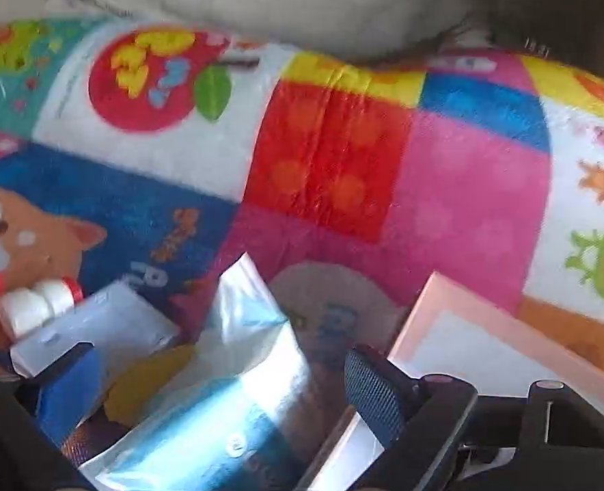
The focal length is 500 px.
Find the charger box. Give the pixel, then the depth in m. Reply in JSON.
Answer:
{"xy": [113, 327], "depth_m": 0.243}

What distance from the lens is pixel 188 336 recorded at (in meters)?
0.277

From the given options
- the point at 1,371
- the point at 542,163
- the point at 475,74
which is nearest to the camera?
the point at 1,371

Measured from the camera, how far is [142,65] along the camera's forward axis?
1.245 feet

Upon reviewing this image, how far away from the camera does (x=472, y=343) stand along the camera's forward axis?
278mm

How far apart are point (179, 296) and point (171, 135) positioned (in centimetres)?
13.1

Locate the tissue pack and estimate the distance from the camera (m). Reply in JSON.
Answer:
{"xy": [242, 386], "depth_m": 0.179}

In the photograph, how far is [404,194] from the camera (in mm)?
324

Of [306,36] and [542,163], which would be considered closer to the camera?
[542,163]

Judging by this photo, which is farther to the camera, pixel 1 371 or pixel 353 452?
pixel 1 371

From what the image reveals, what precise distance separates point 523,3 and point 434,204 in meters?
0.881

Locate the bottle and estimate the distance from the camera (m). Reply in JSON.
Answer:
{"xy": [37, 307], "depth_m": 0.229}

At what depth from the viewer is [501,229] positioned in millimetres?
312

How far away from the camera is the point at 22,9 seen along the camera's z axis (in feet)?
2.969

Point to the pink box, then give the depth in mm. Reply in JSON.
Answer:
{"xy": [488, 358], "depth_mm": 277}

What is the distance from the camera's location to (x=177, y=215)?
0.351m

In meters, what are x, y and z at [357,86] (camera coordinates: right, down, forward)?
(0.041, -0.110, 0.343)

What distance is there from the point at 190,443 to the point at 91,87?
32.8cm

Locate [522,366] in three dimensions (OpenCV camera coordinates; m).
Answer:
(0.129, 0.069, 0.271)

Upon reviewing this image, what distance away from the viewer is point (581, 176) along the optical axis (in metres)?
0.313

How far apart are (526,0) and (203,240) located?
962 mm
